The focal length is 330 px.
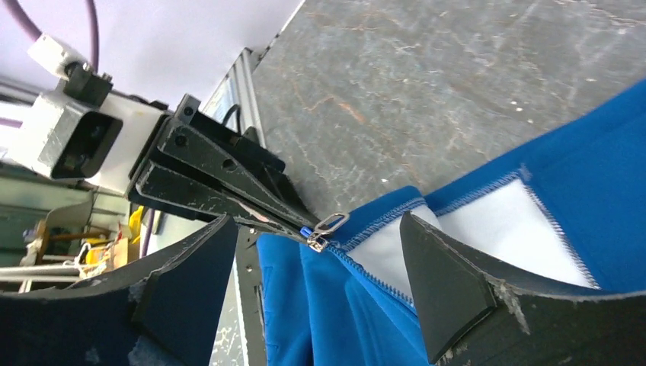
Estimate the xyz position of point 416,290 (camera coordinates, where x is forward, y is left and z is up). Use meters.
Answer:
(0.126, -0.036, -0.041)

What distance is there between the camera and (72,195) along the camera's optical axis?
14.385 ft

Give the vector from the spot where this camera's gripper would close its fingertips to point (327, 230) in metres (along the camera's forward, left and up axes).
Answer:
(0.061, -0.005, -0.013)

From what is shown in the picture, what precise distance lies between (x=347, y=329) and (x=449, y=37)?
286mm

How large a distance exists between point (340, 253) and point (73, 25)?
2.071ft

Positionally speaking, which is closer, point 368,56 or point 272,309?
point 272,309

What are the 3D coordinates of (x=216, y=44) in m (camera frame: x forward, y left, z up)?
(0.646, 0.206, 0.275)

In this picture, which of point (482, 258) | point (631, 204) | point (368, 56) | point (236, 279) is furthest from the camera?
point (236, 279)

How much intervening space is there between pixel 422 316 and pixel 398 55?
1.008 feet

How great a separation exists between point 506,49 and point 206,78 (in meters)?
0.601

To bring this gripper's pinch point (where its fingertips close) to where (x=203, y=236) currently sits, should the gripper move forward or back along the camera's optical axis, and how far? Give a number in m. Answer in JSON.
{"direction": "back", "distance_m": 0.037}

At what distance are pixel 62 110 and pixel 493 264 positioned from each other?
19.8 cm

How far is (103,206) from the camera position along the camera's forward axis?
163.73 inches

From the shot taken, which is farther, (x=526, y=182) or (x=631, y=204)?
(x=526, y=182)

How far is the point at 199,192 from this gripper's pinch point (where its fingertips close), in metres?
0.098

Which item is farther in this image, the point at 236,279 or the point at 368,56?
the point at 236,279

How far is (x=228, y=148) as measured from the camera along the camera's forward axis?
23.7cm

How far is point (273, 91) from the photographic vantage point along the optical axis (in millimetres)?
544

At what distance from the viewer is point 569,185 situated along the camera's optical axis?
211 millimetres

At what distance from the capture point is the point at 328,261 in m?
0.322

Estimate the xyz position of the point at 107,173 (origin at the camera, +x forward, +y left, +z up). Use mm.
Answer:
(204, 134, 7)

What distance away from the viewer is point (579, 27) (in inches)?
9.18

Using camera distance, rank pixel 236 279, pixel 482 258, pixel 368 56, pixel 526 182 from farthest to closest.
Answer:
pixel 236 279 → pixel 368 56 → pixel 526 182 → pixel 482 258

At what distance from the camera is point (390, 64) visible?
1.185ft

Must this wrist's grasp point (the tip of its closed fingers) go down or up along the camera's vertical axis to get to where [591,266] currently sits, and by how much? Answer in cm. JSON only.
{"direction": "down", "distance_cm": 3.3}

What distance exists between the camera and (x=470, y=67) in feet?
0.949

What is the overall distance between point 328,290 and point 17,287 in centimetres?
370.4
